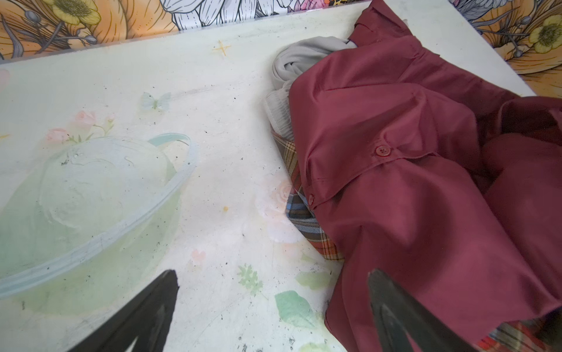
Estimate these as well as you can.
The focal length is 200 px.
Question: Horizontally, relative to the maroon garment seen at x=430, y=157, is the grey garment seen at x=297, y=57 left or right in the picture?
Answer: left

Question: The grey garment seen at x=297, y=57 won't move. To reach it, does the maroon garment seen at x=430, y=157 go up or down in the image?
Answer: up

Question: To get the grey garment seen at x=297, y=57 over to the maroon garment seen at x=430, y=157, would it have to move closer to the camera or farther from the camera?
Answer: closer

